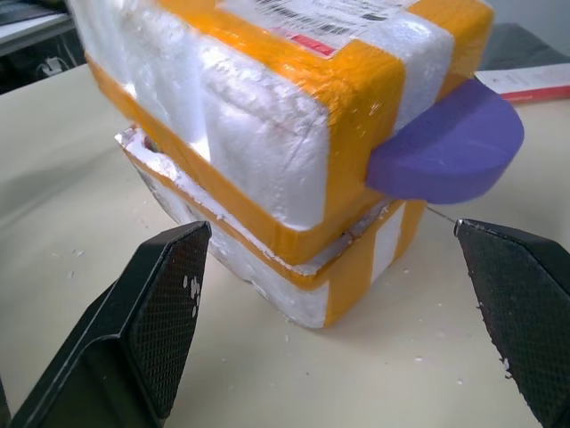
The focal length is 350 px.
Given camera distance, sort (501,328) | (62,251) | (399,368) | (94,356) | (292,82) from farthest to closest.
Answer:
(62,251)
(399,368)
(292,82)
(501,328)
(94,356)

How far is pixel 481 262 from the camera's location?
0.088 meters

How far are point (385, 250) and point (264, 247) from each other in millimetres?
99

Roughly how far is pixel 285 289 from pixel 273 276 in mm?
11

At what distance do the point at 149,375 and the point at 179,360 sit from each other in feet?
0.041

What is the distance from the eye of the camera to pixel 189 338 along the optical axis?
0.266ft

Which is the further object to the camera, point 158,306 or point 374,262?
point 374,262

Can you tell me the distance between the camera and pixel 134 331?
5.9 centimetres

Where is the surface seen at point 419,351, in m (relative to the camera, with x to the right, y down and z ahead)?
(0.104, 0.104, 0.262)

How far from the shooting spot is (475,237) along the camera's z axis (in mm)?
90

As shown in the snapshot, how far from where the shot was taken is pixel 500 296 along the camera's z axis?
0.081 metres

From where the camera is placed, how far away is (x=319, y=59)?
0.113 m

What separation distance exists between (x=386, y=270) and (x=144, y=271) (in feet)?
0.902

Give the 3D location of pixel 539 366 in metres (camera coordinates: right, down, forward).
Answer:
(0.051, 0.030, 0.068)

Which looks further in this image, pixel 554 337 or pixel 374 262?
pixel 374 262

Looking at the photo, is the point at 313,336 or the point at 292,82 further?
the point at 313,336

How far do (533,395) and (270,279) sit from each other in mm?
192

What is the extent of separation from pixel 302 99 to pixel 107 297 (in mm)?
75

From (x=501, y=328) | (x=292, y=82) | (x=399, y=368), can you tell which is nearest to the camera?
(x=501, y=328)

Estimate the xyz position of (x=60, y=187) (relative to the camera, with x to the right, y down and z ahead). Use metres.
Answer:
(-0.285, -0.033, 0.451)

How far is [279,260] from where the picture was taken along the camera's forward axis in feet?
0.709

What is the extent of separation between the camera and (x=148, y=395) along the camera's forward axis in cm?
6.3

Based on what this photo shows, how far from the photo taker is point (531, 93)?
0.474 metres
